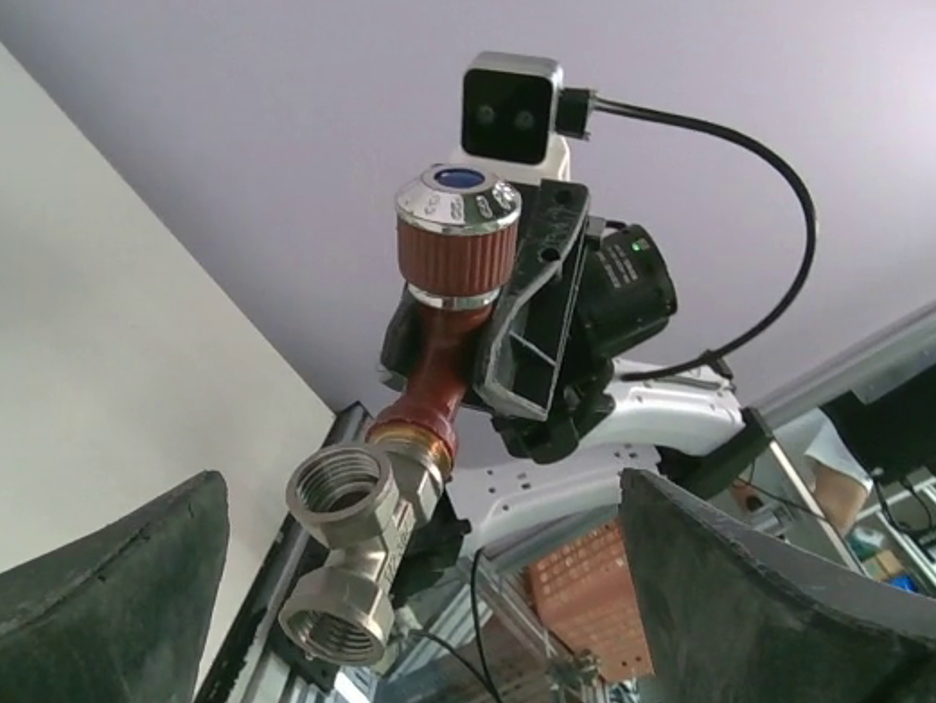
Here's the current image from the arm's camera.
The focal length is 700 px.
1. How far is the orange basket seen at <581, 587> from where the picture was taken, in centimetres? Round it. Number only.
97
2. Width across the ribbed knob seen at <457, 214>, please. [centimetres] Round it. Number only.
4
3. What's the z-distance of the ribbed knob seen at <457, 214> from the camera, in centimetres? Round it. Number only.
20
